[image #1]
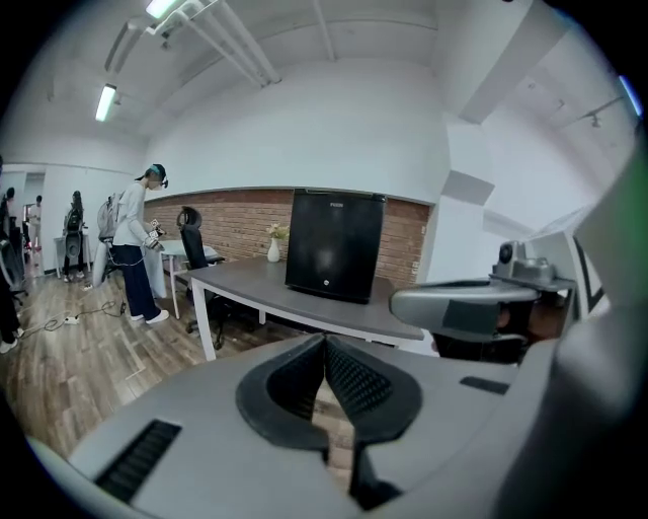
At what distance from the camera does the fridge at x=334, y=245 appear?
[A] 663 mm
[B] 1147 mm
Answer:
A
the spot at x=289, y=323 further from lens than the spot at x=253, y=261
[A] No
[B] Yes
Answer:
B
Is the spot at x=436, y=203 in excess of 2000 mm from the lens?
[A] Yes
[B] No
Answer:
B
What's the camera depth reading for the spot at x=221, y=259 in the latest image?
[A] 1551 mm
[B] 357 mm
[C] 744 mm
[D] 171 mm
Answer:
A
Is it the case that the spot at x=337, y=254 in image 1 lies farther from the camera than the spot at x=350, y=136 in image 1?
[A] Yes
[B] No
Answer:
B
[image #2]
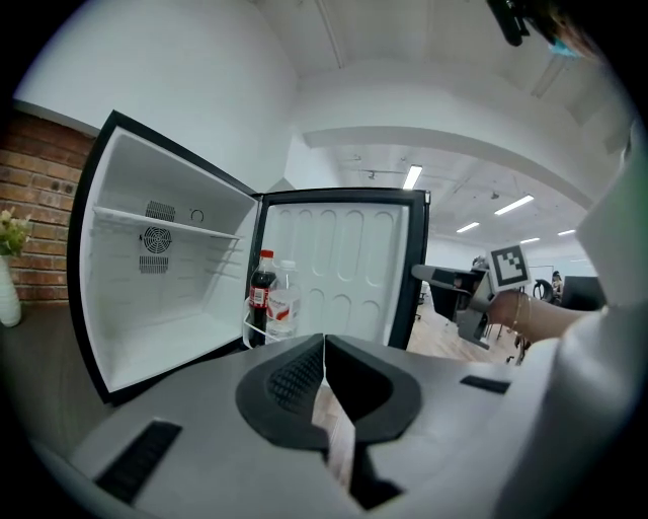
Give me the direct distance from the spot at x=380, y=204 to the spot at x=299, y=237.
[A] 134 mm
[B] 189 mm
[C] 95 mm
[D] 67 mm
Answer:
B
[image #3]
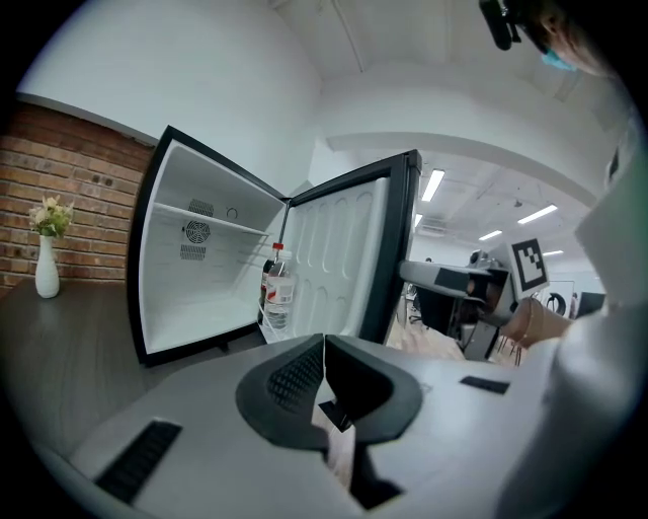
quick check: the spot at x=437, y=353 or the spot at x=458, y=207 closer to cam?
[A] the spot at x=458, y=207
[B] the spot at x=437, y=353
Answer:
B
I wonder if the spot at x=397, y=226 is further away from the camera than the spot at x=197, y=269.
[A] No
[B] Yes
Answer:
A
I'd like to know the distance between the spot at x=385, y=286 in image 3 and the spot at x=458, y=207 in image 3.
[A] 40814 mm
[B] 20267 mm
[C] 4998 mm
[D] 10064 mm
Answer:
C
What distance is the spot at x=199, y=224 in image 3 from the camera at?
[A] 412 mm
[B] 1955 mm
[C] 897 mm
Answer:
A
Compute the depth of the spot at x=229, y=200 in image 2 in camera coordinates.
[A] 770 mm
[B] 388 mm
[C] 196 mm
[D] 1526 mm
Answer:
B
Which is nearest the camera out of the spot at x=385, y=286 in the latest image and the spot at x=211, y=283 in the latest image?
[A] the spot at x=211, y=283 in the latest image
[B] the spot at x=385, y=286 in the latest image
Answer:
B
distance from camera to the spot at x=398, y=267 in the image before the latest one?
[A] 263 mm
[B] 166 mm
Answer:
A
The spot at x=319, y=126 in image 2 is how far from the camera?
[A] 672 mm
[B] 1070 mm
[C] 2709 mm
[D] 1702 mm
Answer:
B
